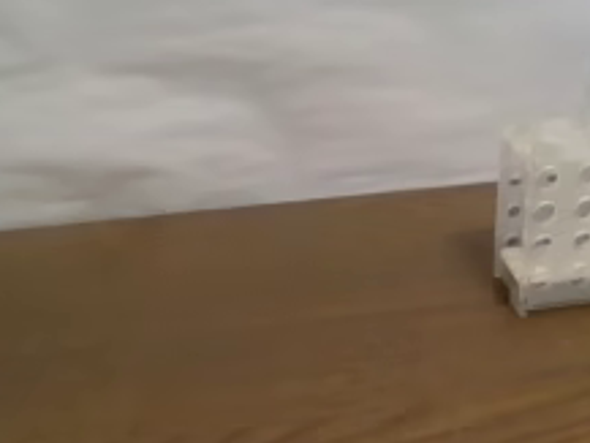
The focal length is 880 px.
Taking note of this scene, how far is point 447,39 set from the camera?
2.007ft

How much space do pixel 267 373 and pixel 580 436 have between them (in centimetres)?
15.4

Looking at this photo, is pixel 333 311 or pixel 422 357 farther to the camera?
pixel 333 311

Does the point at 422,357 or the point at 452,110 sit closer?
the point at 422,357

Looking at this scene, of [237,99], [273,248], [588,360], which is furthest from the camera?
[237,99]

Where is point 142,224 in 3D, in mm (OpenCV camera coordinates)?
(-107, 3, 628)

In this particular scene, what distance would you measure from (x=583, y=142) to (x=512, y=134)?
3.7 centimetres

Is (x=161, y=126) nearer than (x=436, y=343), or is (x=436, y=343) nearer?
(x=436, y=343)

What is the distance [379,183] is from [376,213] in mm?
40

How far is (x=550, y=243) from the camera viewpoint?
469 millimetres

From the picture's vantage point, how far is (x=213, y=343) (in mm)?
476

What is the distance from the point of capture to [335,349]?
18.20 inches

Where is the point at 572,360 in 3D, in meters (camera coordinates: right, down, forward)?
(0.140, 0.070, 0.440)

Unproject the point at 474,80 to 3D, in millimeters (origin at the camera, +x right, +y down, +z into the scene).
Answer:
(125, -97, 626)

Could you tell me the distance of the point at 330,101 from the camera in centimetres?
62.2

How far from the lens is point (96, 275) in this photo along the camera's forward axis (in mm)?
560

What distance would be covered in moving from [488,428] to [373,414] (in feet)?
0.174

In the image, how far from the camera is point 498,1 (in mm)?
605

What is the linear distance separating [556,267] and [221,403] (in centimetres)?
19.4

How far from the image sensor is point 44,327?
0.504 m

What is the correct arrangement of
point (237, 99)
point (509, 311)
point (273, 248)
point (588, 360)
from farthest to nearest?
point (237, 99) → point (273, 248) → point (509, 311) → point (588, 360)

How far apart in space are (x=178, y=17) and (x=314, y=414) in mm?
296

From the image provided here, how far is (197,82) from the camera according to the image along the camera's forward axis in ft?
1.993
